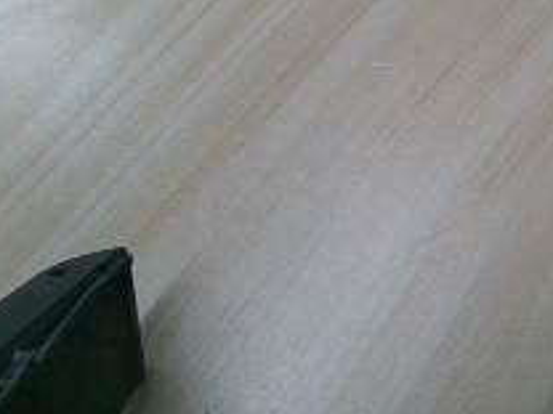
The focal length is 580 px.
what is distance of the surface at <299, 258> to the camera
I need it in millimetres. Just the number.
114
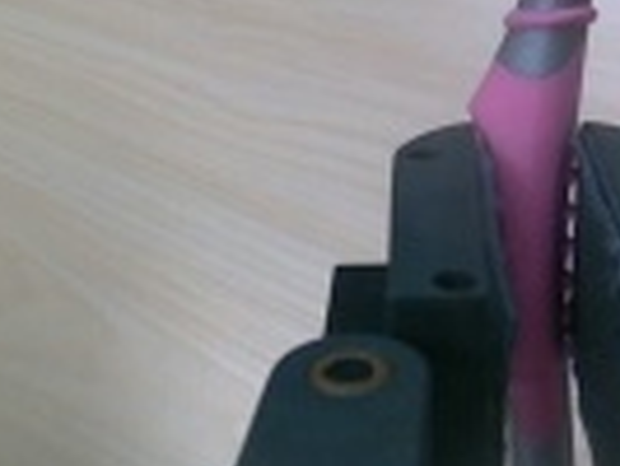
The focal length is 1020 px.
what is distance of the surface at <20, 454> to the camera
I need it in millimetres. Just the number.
360
